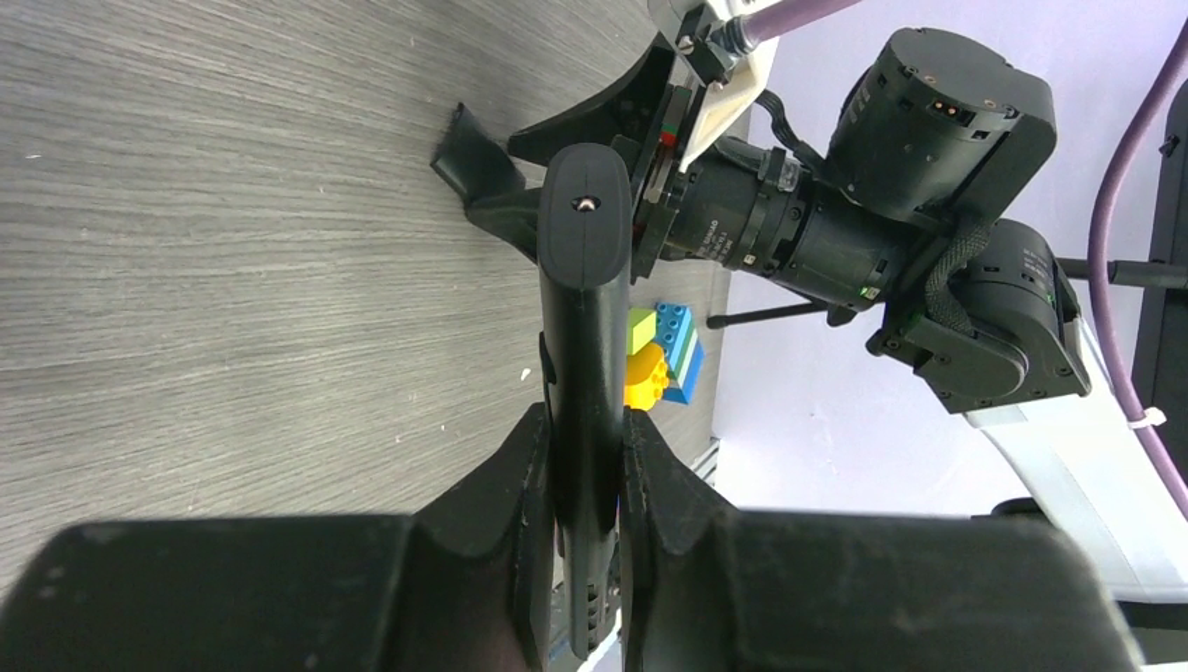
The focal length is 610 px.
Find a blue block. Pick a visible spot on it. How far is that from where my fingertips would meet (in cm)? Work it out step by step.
Where the fingertips would meet: pixel (581, 412), depth ≈ 14.9 cm
Blue block: pixel (674, 315), depth ≈ 59.3 cm
Ahead = object depth - fingertip depth = 59.3 - 14.9 = 44.4 cm
Right of the fingertips ≈ 8.2 cm
Down from the fingertips ≈ -4.0 cm
Distance = sqrt(ahead^2 + right^2 + down^2) = sqrt(44.4^2 + 8.2^2 + (-4.0)^2) = 45.3 cm
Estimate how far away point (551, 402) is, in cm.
10.8
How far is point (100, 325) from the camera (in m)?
0.184
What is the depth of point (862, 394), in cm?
82.8
